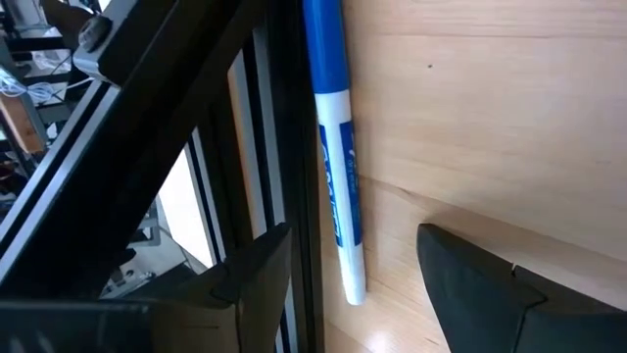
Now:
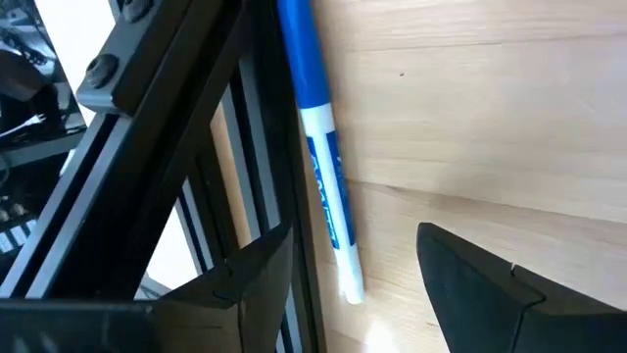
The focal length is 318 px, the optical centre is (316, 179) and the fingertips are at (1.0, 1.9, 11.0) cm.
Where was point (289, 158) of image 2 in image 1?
[300, 145]
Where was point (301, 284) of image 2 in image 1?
[302, 279]
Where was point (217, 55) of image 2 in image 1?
[225, 24]
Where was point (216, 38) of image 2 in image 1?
[226, 6]
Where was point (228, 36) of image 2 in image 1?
[240, 5]
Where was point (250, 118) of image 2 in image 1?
[262, 97]
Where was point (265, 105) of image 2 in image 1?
[280, 84]
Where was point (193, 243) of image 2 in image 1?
[209, 230]
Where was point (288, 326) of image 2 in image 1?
[286, 323]
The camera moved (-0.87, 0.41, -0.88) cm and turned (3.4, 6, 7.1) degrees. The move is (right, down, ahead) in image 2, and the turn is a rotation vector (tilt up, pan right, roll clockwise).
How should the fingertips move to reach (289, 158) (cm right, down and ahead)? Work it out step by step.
Same point in image 1: (300, 145)
Lens distortion: small
With the camera's turn undone = (300, 145) rotated by (-3.4, -6, -7.1) degrees = (264, 168)
Disparity in x = 264 - 289 = -25 px
Pixels from centre = 264 - 316 = -52 px
Depth = (focal length * move right - pixels from centre * move ahead) / disparity = (318 * (-0.87) - (-52) * (-0.88)) / (-25) = (-276.66 - 45.76) / (-25) = -322.42 / (-25) = 12.9 cm
Right of the camera = (x - centre x) * depth / focal length = (289 - 316) * 12.9 / 318 = -1.1 cm
Down from the camera = (y - centre y) * depth / focal length = (158 - 179) * 12.9 / 318 = -0.9 cm
From the fingertips = (right, down, depth) - fingertips = (-1.1, -0.9, 12.9) - (1.0, 1.9, 11.0) = (-2.1, -2.8, 1.9) cm
Is that point where the fingertips would close? no
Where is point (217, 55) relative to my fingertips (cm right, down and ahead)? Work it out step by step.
Same point in image 1: (225, 24)
Lens distortion: small
With the camera's turn undone = (225, 24) rotated by (-3.4, -6, -7.1) degrees = (173, 56)
Disparity in x = 173 - 217 = -44 px
Pixels from centre = 173 - 316 = -143 px
Depth = (focal length * move right - pixels from centre * move ahead) / disparity = (318 * (-0.87) - (-143) * (-0.88)) / (-44) = (-276.66 - 125.84) / (-44) = -402.5 / (-44) = 9.1 cm
Right of the camera = (x - centre x) * depth / focal length = (217 - 316) * 9.1 / 318 = -2.8 cm
Down from the camera = (y - centre y) * depth / focal length = (55 - 179) * 9.1 / 318 = -3.5 cm
From the fingertips = (right, down, depth) - fingertips = (-2.8, -3.5, 9.1) - (1.0, 1.9, 11.0) = (-3.8, -5.4, -1.9) cm
Is that point where the fingertips would close? no
